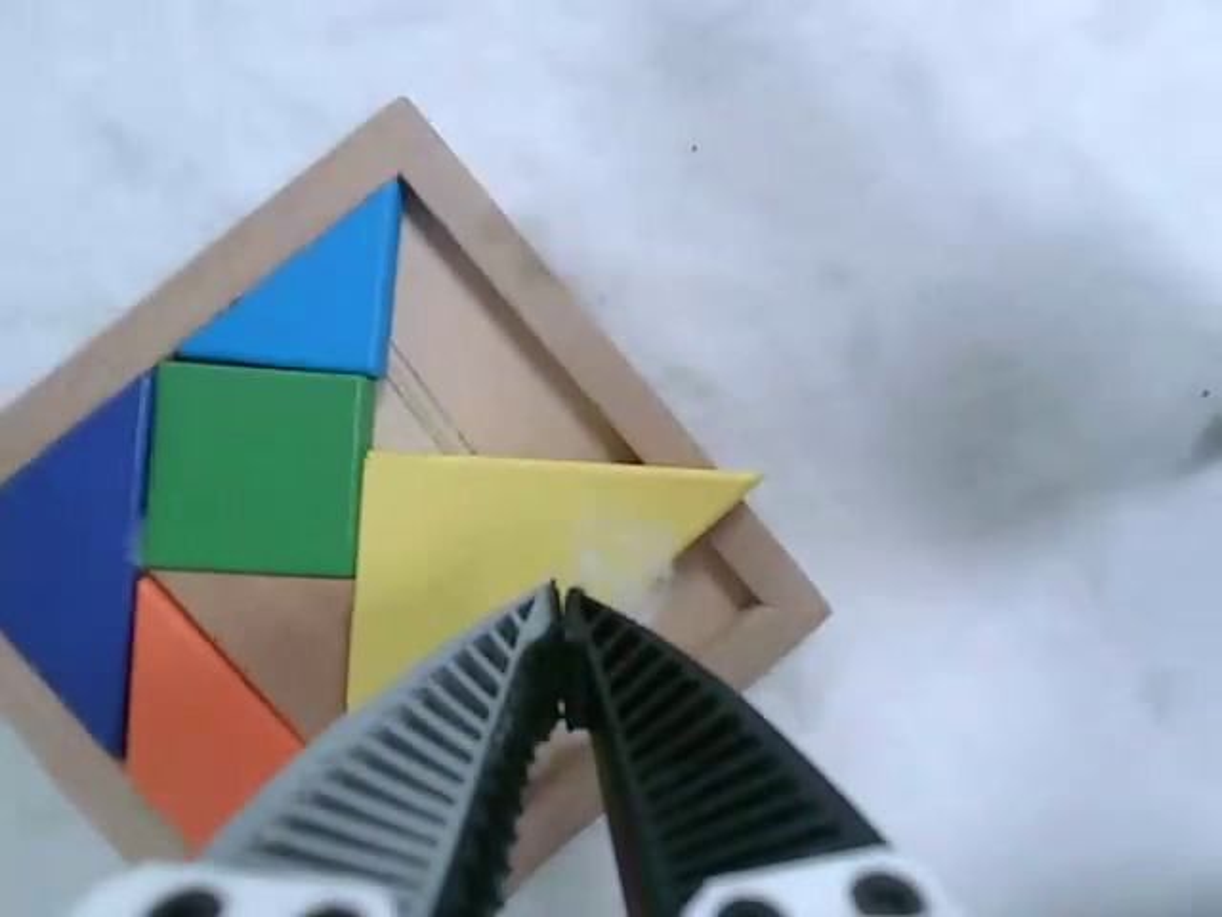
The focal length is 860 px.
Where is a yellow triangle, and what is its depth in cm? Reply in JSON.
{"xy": [464, 533], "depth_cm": 15.0}
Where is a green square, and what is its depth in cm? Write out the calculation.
Pixel: (260, 449)
Endpoints: (152, 463), (359, 479)
Size in the image = sqrt((359 - 152)^2 + (479 - 463)^2) = 208 px
Actual size ≈ 3.5 cm
Depth = focal length * actual size / size in the image = 860 * 3.5 / 208 = 14.5 cm
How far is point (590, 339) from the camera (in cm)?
15.3
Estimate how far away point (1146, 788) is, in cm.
16.4
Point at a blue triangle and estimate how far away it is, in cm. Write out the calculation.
Pixel: (319, 314)
Endpoints: (285, 264), (373, 376)
Size in the image = sqrt((373 - 285)^2 + (376 - 264)^2) = 142 px
Actual size ≈ 2.4 cm
Depth = focal length * actual size / size in the image = 860 * 2.4 / 142 = 14.5 cm
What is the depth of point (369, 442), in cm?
15.2
